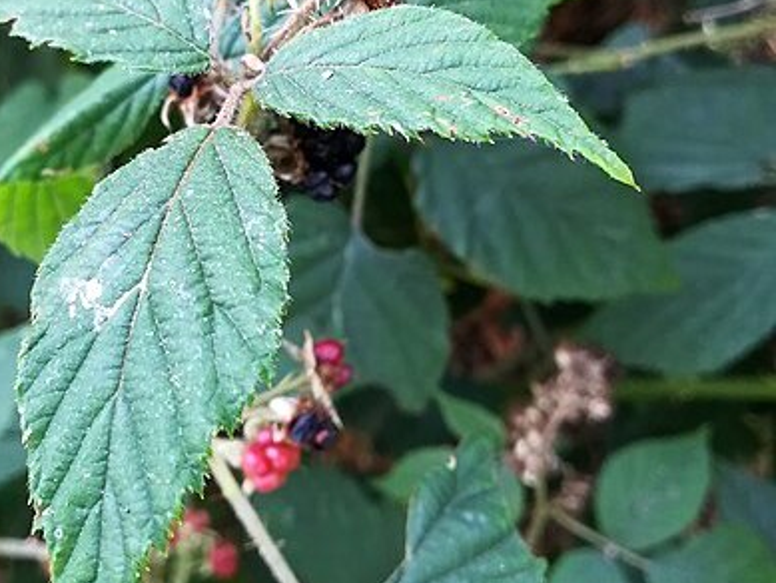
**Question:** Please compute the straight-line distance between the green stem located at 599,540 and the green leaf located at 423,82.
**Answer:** Around 206 millimetres

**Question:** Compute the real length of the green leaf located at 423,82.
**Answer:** Around 64 millimetres

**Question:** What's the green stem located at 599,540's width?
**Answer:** Around 3 millimetres

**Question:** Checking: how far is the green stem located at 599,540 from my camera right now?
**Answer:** Around 487 millimetres

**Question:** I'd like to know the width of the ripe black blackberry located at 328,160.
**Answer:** Around 14 millimetres

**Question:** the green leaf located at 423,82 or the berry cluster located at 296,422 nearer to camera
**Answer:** The green leaf

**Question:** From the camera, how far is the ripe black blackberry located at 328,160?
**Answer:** Around 374 millimetres

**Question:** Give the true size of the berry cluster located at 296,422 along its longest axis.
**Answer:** Around 34 millimetres

